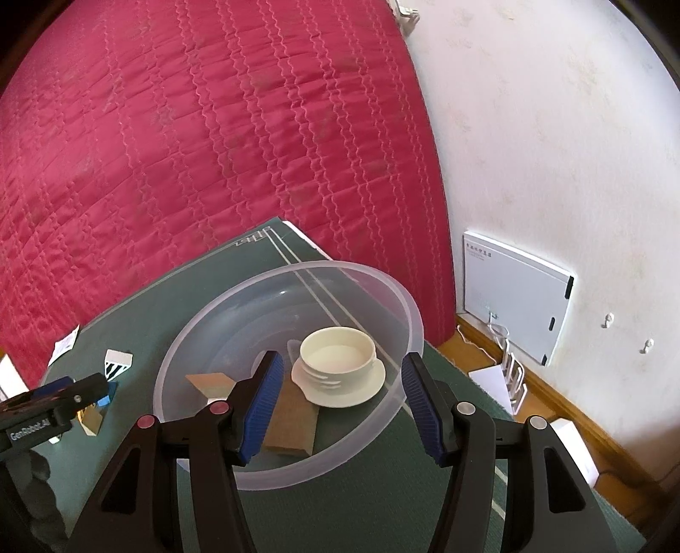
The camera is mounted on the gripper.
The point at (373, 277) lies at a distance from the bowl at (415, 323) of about 7.4 centimeters.
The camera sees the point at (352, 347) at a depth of 17.8 centimeters.
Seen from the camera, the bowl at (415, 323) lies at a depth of 17.0 centimeters.
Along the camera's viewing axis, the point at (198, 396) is 19.4 centimeters out.
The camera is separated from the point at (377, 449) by 13.6 centimeters.
